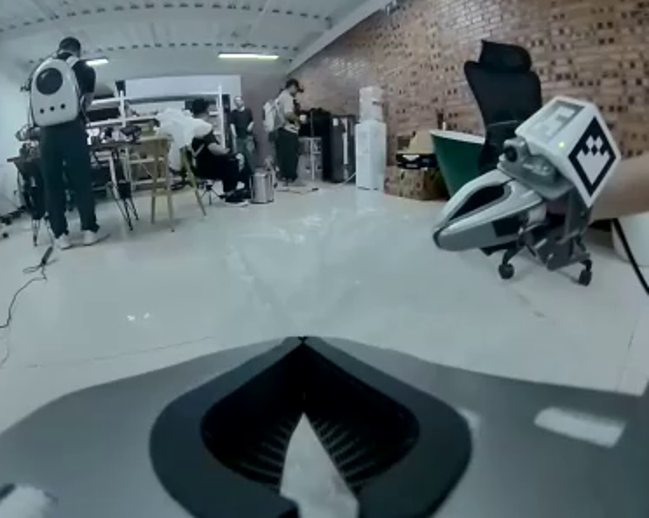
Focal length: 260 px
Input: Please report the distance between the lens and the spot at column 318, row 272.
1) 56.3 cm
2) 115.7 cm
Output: 2
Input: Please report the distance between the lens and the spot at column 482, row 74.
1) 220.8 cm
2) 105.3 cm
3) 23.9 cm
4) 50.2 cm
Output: 2
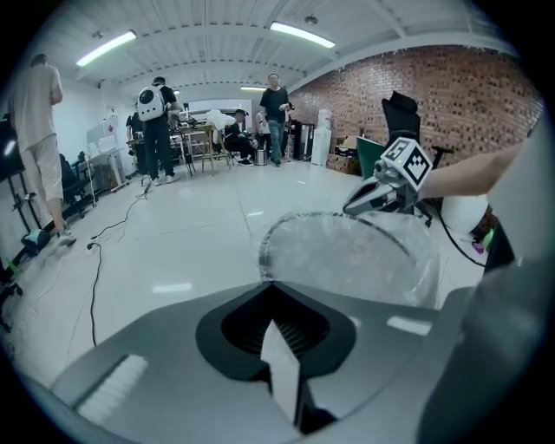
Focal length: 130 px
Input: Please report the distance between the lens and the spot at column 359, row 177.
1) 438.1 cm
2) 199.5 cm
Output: 2
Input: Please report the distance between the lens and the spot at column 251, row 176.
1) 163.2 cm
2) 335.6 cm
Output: 1
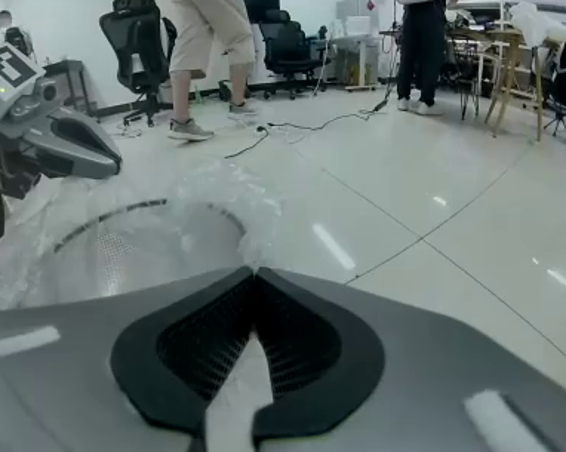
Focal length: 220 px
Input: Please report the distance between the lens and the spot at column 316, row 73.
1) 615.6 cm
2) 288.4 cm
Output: 2
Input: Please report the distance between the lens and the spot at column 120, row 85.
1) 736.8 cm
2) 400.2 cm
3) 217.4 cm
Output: 3
